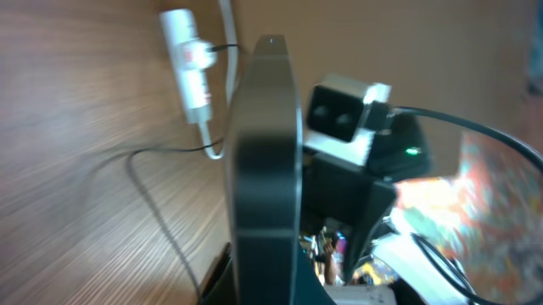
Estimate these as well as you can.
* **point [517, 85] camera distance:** 78 cm
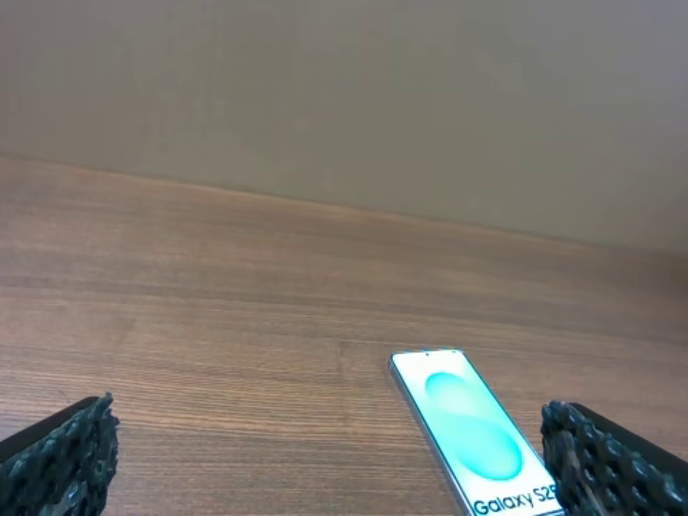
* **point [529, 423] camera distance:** 35 cm
